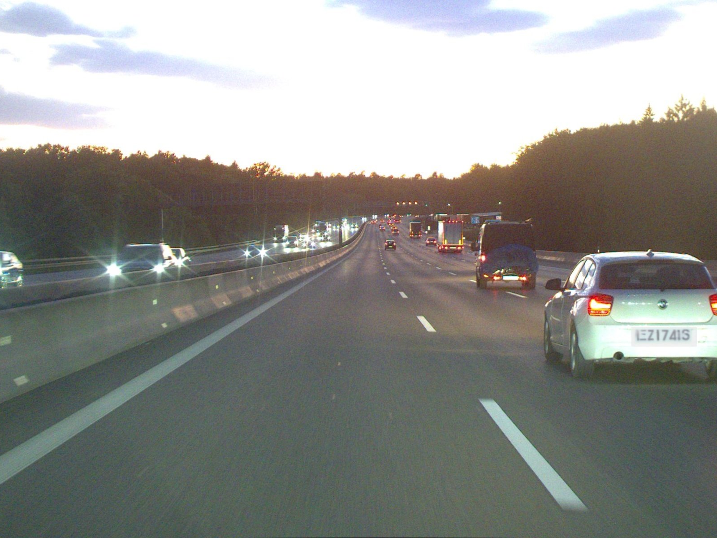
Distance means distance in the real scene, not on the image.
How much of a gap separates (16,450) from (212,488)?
2.26 m

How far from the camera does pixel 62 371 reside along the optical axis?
16684 mm

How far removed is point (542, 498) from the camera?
9.11 meters

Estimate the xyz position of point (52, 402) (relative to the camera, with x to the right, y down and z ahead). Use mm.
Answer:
(-2817, 1224, 14179)

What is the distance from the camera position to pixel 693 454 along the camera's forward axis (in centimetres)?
1078

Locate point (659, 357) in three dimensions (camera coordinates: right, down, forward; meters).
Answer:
(2.97, 0.87, 15.14)

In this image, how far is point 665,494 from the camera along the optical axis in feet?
29.6

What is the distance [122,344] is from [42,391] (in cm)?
533

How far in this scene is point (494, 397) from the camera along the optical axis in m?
14.6

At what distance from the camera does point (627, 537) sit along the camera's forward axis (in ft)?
25.6

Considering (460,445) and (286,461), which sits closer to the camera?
(286,461)

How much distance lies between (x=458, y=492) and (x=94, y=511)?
7.11ft

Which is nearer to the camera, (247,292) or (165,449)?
(165,449)

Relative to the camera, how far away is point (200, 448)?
11.4 m

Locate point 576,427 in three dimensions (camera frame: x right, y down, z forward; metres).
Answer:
(1.76, 1.27, 12.40)

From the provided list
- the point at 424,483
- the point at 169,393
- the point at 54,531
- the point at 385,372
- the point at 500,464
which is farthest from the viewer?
the point at 385,372

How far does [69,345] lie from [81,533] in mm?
9915

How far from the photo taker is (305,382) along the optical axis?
16277 mm

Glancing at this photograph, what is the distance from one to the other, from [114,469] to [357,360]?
9318 millimetres

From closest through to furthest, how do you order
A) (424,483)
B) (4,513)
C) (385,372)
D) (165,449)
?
1. (4,513)
2. (424,483)
3. (165,449)
4. (385,372)

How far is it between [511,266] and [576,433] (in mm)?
39916

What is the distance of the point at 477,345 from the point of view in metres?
22.0

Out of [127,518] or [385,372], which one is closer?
[127,518]
